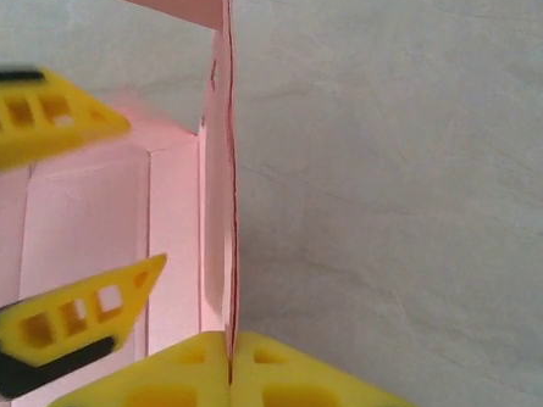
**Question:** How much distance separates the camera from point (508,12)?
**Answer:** 11.9 in

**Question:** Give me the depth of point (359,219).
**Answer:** 10.7 in

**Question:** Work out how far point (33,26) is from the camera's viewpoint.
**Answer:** 15.7 in

